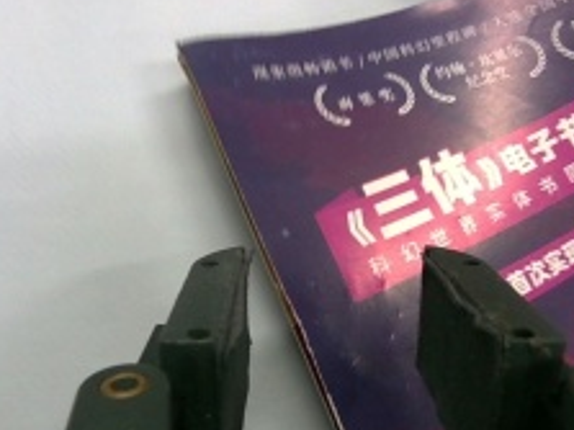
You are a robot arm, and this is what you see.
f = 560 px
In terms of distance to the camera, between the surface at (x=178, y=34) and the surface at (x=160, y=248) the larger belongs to the surface at (x=178, y=34).
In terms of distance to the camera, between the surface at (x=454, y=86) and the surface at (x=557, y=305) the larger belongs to the surface at (x=454, y=86).
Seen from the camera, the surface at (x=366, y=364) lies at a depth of 4.2in.
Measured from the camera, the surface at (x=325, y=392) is 4.4in away.
